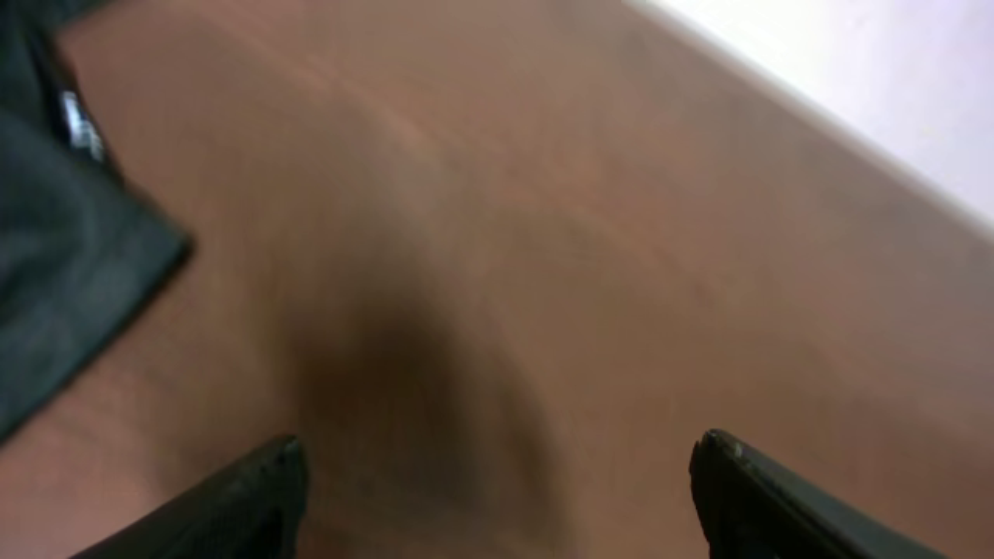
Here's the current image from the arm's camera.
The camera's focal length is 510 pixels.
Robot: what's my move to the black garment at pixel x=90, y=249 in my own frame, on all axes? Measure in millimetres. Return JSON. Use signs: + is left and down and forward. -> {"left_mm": 135, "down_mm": -9, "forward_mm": 81}
